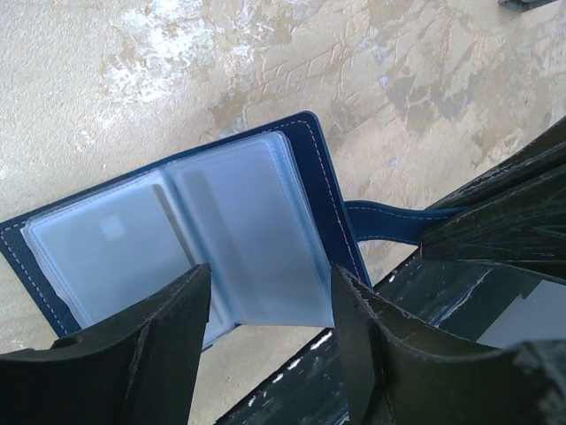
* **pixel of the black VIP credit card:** not visible
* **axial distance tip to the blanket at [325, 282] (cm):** not in the image
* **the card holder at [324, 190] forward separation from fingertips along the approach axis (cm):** 2
